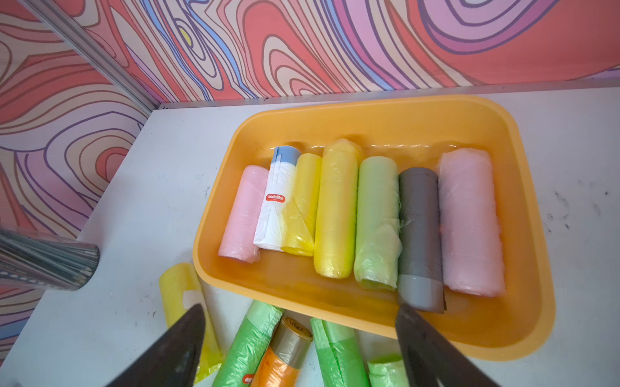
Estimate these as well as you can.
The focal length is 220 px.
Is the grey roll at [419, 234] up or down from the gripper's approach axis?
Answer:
Down.
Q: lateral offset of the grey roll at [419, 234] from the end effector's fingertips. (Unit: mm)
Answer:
Right 128 mm.
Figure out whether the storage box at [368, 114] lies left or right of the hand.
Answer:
Right.
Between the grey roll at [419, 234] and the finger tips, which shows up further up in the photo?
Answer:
The grey roll at [419, 234].
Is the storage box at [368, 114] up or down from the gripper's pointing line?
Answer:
Up.
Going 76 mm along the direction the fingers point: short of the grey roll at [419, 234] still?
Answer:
Yes.
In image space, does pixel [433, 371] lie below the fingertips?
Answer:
Yes.
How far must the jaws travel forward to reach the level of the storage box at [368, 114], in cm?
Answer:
24.9 cm.
